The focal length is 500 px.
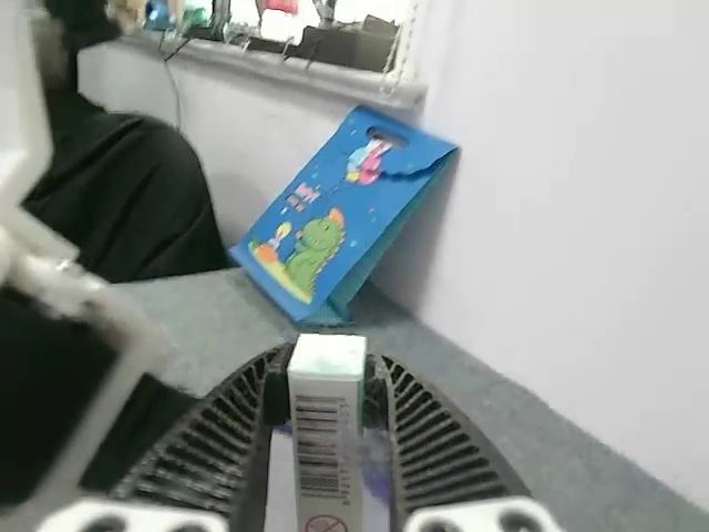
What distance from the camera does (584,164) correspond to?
46.0cm

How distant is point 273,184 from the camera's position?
35.75 inches

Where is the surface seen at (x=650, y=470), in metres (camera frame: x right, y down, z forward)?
(0.249, 0.178, 0.437)

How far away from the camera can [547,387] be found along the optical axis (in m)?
0.507

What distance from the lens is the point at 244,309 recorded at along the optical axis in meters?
0.587

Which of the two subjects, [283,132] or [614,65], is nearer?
[614,65]

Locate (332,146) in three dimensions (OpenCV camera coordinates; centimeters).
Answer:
(-4.4, -16.2, 67.6)

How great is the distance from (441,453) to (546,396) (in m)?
0.461

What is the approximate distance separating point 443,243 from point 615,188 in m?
0.204

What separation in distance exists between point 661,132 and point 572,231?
0.361 feet

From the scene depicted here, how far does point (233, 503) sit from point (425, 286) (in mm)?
554

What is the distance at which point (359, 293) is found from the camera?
2.199 ft

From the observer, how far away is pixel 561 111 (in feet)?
1.548

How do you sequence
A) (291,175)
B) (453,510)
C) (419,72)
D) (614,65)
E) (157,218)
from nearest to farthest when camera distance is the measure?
(453,510) → (614,65) → (419,72) → (157,218) → (291,175)

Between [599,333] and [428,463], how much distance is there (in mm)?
428

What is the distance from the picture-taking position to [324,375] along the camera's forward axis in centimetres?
11.4

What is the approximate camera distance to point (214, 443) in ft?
0.291

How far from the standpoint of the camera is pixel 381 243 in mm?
557

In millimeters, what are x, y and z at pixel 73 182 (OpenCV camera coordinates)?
(-490, -142, 842)

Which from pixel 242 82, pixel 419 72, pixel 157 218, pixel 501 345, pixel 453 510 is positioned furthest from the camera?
pixel 242 82

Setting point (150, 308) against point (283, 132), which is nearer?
point (150, 308)

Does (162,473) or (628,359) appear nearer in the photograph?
(162,473)

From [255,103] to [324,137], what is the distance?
233 millimetres
